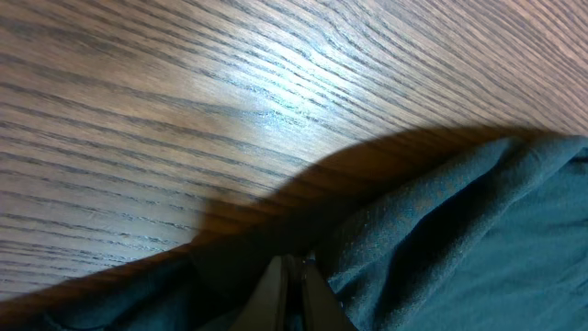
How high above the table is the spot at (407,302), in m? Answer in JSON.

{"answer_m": 0.024}

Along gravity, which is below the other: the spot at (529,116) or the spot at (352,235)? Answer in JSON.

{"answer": "spot at (529,116)"}

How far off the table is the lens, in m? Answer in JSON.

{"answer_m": 0.125}

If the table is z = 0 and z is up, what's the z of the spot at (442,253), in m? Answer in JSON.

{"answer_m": 0.022}

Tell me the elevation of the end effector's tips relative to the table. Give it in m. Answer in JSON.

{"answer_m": 0.048}

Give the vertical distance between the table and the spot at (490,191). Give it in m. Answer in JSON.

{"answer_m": 0.019}

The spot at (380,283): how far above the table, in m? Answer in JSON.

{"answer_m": 0.017}

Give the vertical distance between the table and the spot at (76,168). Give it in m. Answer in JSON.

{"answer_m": 0.000}

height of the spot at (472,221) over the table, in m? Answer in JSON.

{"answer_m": 0.021}

